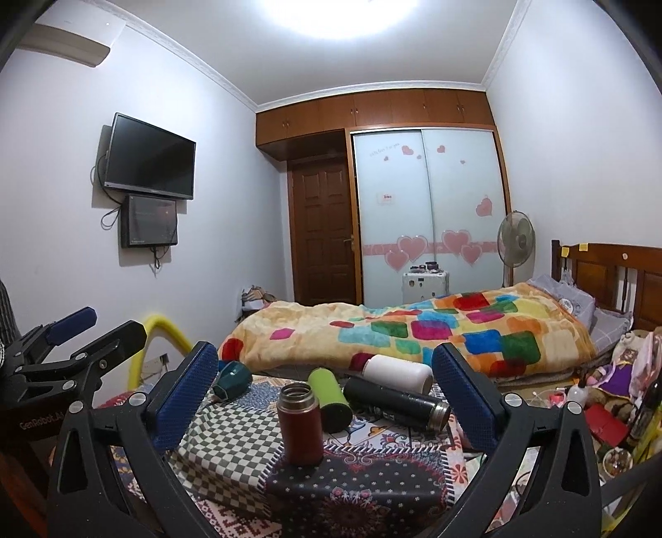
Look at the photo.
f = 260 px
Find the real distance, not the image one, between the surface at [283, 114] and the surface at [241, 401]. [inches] 111.6 in
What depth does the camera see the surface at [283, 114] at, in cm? 242.4 cm
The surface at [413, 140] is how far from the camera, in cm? 213.8 cm
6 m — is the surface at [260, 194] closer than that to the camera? yep
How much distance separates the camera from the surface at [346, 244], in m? 3.030 m
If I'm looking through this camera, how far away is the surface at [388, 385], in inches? 18.2 in
